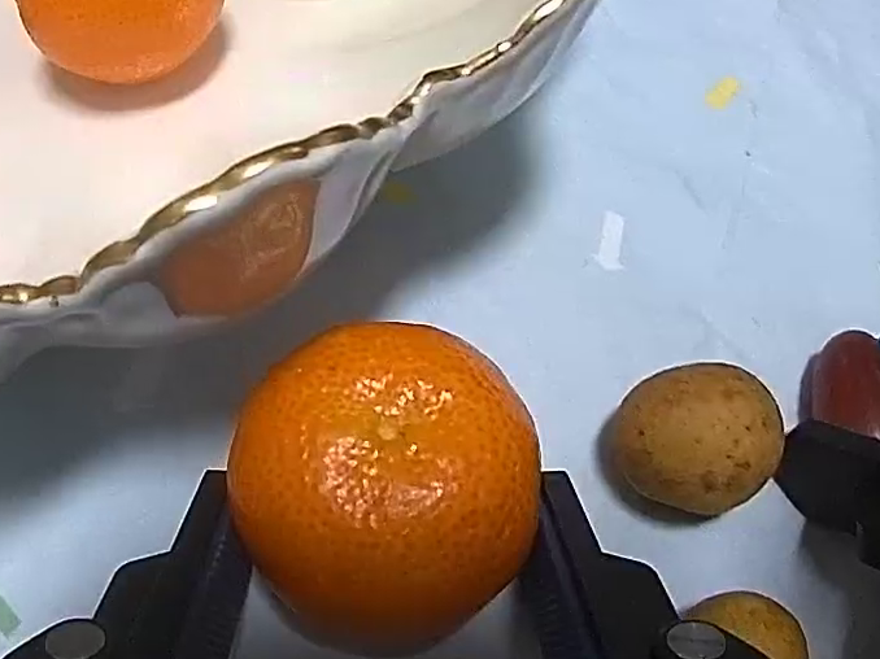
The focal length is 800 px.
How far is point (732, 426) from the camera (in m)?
0.110
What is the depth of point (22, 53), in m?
0.183
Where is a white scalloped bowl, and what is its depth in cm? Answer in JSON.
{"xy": [14, 213], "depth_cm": 15.2}
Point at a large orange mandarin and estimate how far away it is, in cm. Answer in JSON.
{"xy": [382, 459], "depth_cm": 9.6}
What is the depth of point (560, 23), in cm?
10.2
